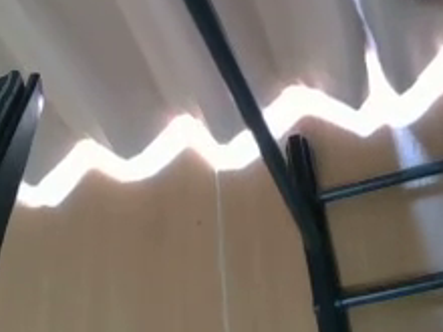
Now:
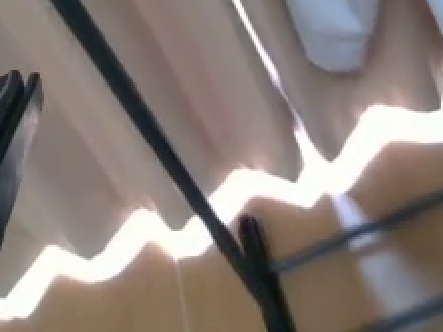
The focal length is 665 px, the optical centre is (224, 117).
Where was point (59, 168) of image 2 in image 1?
[104, 60]
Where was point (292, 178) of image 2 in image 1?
[355, 103]
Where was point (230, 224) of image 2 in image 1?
[280, 141]
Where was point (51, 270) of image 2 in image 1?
[84, 164]
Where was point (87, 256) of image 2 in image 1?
[123, 156]
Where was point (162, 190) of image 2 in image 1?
[210, 97]
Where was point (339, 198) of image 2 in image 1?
[400, 130]
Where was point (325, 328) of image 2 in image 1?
[368, 270]
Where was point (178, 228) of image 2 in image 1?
[224, 141]
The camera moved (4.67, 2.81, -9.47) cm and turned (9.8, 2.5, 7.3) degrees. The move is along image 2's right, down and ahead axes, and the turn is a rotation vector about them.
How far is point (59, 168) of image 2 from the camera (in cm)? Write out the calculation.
Match in image 1: (104, 60)
Lens distortion: small
Without the rotation = (104, 60) rotated by (-9.8, -2.5, -7.3) degrees = (74, 192)
Parallax in y = 192 - 168 = 24 px
Pixels from centre = 192 - 117 = 75 px
Depth = (focal length * move down - pixels from centre * move ahead) / parallax = (665 * 2.81 - 75 * (-9.47)) / 24 = (1868.65 - (-710.25)) / 24 = 2578.9 / 24 = 107.5 cm
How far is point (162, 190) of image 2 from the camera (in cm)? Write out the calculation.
Match in image 1: (210, 97)
Lens distortion: small
Without the rotation = (210, 97) rotated by (-9.8, -2.5, -7.3) degrees = (186, 215)
Parallax in y = 215 - 190 = 25 px
Pixels from centre = 215 - 117 = 98 px
Depth = (focal length * move down - pixels from centre * move ahead) / parallax = (665 * 2.81 - 98 * (-9.47)) / 25 = (1868.65 - (-928.06)) / 25 = 2796.71 / 25 = 111.9 cm
